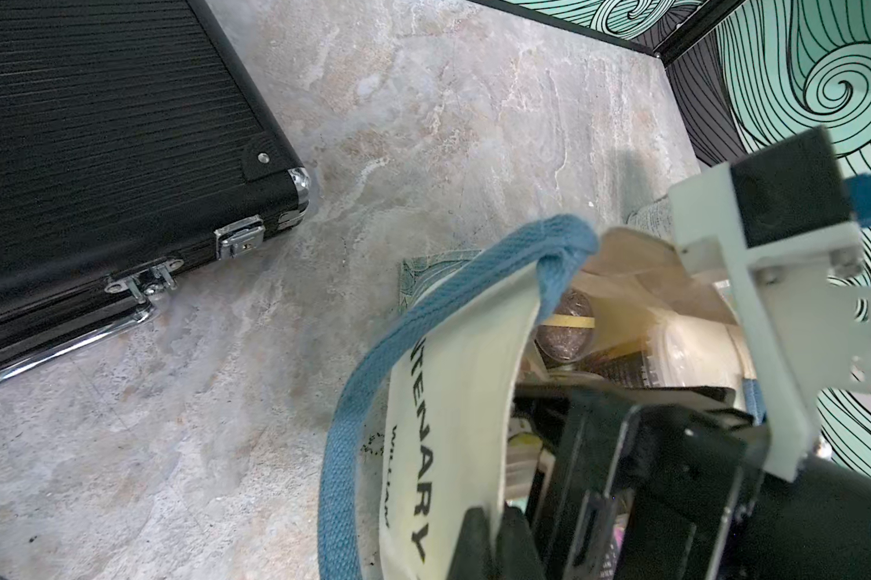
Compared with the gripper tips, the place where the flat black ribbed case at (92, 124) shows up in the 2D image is higher.
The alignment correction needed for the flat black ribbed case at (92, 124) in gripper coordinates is 0.205 m left and 0.073 m up.
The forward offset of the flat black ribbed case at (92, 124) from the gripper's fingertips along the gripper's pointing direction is 0.155 m.
